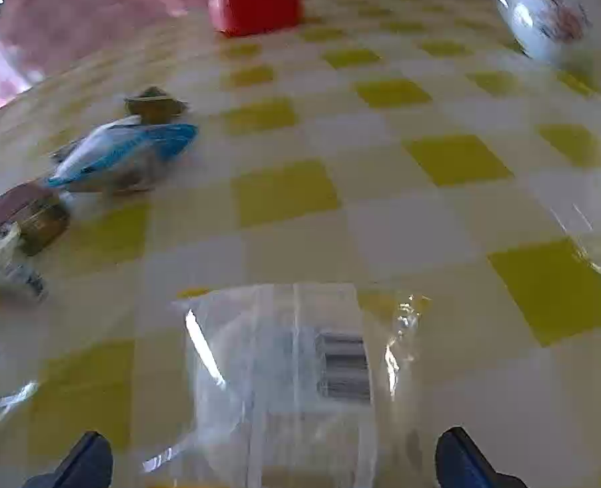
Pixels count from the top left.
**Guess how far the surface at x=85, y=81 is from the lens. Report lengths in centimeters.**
56.9 centimeters

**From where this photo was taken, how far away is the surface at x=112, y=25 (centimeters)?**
98.7 centimeters

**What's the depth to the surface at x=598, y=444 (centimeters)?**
11.0 centimeters

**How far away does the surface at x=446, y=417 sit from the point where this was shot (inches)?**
5.1 inches

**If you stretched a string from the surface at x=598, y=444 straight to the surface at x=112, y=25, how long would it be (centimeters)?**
130.7 centimeters

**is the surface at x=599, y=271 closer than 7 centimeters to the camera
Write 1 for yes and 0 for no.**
0

